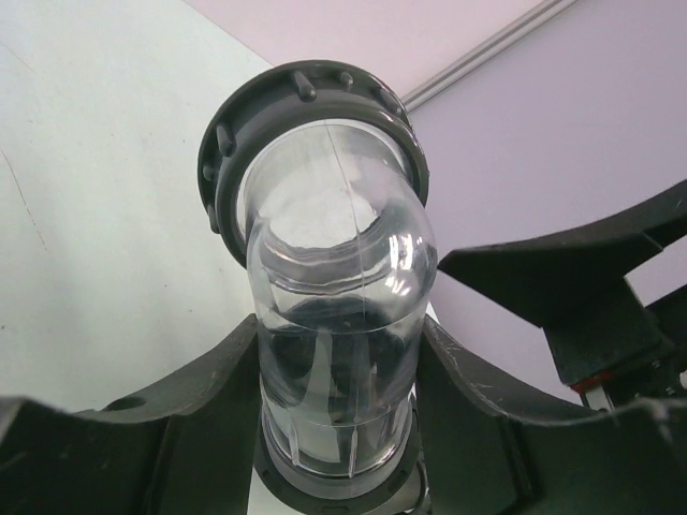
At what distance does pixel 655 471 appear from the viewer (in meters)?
0.036

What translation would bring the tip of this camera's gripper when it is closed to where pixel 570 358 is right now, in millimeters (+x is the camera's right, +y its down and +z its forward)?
(116, 33, 68)

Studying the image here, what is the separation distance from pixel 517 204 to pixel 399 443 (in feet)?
2.377

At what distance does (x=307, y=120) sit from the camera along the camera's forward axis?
0.114 meters

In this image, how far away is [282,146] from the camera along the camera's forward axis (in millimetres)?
112

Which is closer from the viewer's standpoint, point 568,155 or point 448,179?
point 568,155

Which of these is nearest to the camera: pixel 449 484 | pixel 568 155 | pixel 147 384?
pixel 449 484

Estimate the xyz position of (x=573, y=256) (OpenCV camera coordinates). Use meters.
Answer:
(0.110, -0.002, 0.206)

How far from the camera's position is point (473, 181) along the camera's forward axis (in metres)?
0.822

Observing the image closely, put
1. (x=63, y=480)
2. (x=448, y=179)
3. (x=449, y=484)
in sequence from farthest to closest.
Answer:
(x=448, y=179)
(x=449, y=484)
(x=63, y=480)

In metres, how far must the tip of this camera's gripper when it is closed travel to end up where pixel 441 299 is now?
0.717

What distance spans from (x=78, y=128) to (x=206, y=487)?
0.280 metres

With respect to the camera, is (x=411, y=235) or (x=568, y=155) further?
(x=568, y=155)

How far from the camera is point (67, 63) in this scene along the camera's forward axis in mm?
282

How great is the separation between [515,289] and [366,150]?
0.142m

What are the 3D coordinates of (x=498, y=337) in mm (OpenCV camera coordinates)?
(281, 143, 794)

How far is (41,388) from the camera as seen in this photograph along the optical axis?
0.193 metres

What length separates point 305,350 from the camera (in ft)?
0.352

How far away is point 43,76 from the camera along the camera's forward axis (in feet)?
0.863

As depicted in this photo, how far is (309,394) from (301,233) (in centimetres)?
4.5

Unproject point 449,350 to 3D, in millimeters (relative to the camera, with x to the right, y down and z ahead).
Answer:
(25, 22, 106)

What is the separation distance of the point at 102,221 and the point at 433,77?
0.745m

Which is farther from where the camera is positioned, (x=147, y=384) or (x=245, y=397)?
(x=147, y=384)

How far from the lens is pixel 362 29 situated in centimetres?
65.4

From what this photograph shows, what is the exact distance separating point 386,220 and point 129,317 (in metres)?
0.205

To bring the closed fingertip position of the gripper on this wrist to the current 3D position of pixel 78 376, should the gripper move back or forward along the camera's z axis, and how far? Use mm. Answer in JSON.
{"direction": "forward", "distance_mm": 60}

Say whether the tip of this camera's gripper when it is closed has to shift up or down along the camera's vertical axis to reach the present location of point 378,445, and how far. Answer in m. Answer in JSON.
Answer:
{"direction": "down", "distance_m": 0.042}
